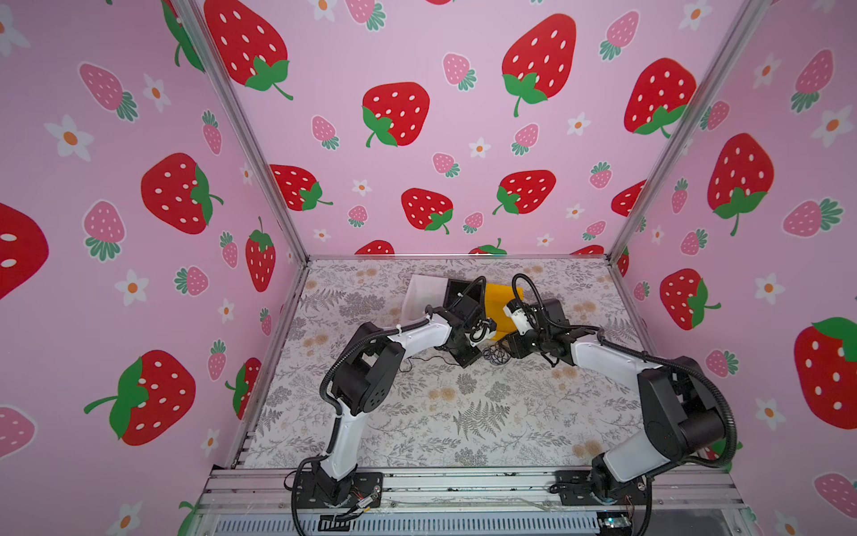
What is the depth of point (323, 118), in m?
0.89
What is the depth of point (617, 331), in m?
1.03
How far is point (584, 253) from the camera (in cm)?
127.2
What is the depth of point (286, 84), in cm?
82.2
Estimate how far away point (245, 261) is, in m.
0.92
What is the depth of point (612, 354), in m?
0.57
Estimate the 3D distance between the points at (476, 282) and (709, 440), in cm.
53.4
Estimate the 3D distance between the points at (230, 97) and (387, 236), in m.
0.58
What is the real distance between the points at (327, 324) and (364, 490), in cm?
49.7
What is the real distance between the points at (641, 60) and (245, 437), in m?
1.37
